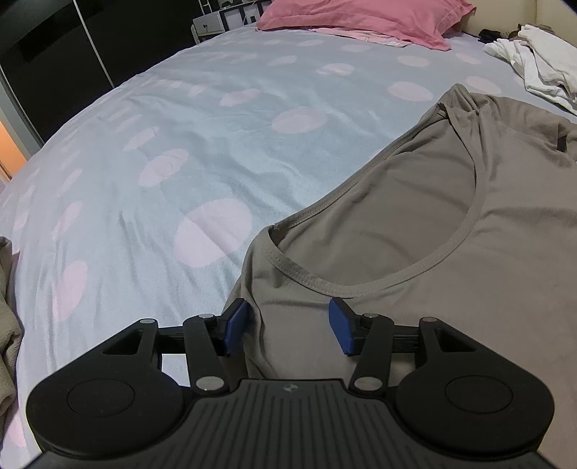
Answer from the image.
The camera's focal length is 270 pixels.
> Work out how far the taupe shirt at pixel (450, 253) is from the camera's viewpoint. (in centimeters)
~16.1 centimeters.
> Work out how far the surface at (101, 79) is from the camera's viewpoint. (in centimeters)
~135.5 centimeters.
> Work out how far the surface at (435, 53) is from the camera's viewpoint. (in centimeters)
~43.2 centimeters.
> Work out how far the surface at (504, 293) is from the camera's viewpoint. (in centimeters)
~13.4 centimeters.
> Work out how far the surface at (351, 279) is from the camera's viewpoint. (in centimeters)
~16.4 centimeters.
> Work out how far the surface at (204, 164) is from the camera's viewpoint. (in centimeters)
~27.6 centimeters.
